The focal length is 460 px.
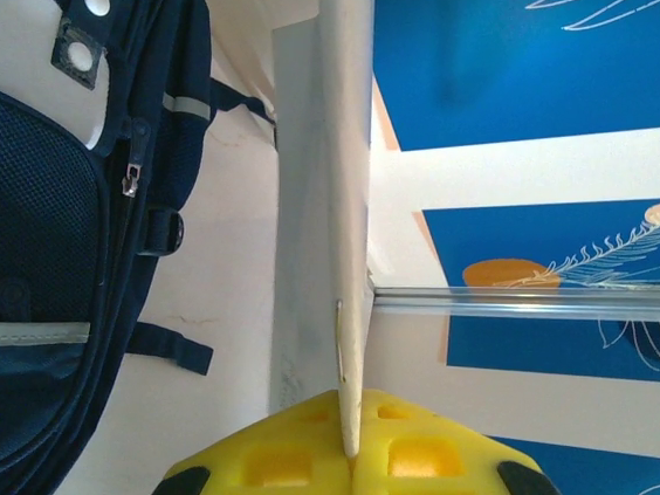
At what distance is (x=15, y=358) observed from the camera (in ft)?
0.644

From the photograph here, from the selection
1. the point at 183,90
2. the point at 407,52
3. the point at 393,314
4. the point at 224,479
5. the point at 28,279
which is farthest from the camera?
the point at 393,314

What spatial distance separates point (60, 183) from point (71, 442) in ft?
0.435

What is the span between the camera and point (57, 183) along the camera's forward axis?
0.719 ft

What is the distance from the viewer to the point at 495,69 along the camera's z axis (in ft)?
1.422

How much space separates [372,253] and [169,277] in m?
0.464

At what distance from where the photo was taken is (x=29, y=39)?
0.217 metres

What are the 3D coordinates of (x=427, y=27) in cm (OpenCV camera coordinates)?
(8.9, -19.9, 41.0)

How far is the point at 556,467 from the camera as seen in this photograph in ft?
2.258

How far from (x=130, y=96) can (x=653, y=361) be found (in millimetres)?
810

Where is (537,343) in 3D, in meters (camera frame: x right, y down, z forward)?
(0.361, 0.167, 0.785)

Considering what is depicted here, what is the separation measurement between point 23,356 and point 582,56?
1.532 feet

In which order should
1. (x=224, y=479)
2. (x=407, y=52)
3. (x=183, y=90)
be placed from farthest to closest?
(x=407, y=52) → (x=183, y=90) → (x=224, y=479)

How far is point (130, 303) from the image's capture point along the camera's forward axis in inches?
10.94

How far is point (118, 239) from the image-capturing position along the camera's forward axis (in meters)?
0.261

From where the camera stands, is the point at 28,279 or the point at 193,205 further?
the point at 193,205

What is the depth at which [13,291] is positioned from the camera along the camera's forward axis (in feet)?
0.648

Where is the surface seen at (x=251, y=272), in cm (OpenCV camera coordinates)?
(-8.2, 2.6, 48.4)

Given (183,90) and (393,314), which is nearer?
(183,90)

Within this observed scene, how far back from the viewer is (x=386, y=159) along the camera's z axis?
576mm

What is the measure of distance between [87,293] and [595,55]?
1.447ft

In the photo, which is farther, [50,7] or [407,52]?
[407,52]

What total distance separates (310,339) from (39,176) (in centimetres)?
16.6
